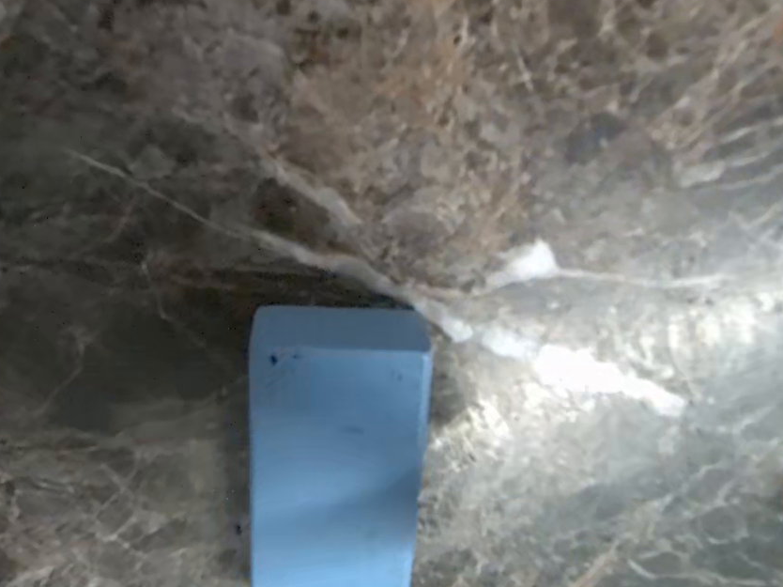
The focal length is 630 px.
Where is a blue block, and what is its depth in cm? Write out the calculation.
Location: (340, 366)
Edge pixels: (251, 482), (419, 487)
Apparent span = sqrt((419 - 251)^2 + (487 - 482)^2) = 168 px
True span: about 2.7 cm
Distance = focal length * true span / apparent span = 630 * 2.7 / 168 = 10.1 cm
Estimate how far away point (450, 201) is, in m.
0.104
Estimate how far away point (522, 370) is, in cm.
11.4
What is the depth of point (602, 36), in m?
0.096
